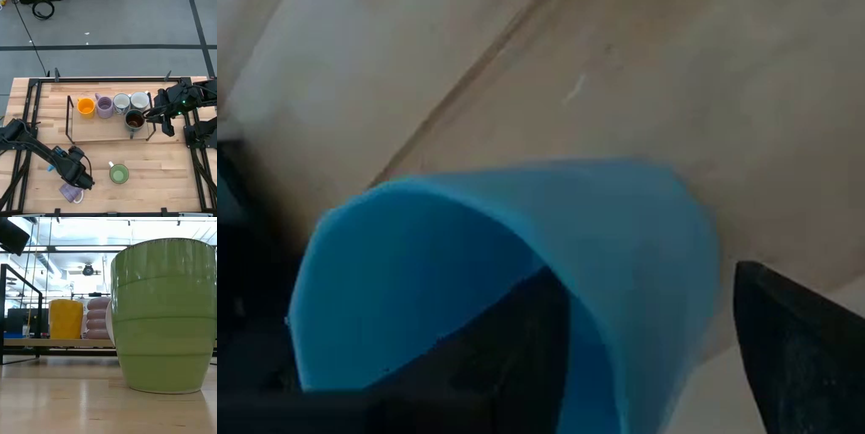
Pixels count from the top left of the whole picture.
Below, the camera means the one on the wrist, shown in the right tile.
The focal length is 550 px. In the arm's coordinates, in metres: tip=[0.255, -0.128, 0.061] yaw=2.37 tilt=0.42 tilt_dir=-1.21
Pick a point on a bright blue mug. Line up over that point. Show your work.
Bright blue mug: at (570, 273)
Spot straight below the gripper: (659, 290)
Gap right in the image ≈ -0.011 m
Gap up in the image ≈ 0.007 m
Image right, in the arm's axes = (cos(yaw), sin(yaw)) = (cos(2.37), sin(2.37)) = (-0.717, 0.697)
Image up, in the arm's axes = (-sin(yaw), cos(yaw)) = (-0.697, -0.717)
Move = gap right * image right + gap up * image up = -0.011 * (-0.717, 0.697) + 0.007 * (-0.697, -0.717) = (0.003, -0.013) m
Goal = tip + move = (0.255, -0.128) + (0.003, -0.013) = (0.258, -0.141) m
Distance to move = sqrt(0.003^2 + (-0.013)^2) = 0.013 m
Already lined up (within 0.02 m)? 0.013 < 0.02, so yes
